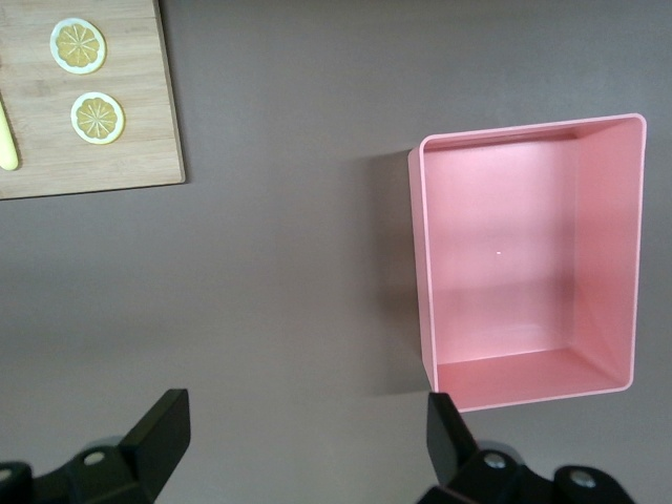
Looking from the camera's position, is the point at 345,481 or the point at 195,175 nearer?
the point at 195,175

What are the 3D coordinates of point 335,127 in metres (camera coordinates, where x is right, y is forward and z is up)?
(-0.004, 0.504, 0.157)

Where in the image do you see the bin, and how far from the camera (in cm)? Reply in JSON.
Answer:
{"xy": [604, 242], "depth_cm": 49.9}

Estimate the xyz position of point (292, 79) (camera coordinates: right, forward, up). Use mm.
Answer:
(-56, 490, 211)

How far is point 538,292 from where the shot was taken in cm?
56.1

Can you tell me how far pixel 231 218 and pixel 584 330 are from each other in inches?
19.74

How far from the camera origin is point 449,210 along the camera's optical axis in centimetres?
53.2

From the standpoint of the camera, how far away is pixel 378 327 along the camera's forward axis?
0.56m

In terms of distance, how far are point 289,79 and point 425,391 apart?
1.506ft

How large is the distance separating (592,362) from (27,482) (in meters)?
0.61

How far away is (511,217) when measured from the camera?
1.766ft

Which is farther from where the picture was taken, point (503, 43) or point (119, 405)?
point (119, 405)

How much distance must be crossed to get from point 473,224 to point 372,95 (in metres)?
0.21

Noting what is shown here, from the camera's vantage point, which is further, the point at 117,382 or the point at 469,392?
the point at 117,382

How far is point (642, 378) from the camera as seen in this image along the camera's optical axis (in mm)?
598

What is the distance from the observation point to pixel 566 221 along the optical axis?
1.782ft

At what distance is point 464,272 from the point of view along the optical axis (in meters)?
0.55

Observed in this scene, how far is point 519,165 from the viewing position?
20.66 inches
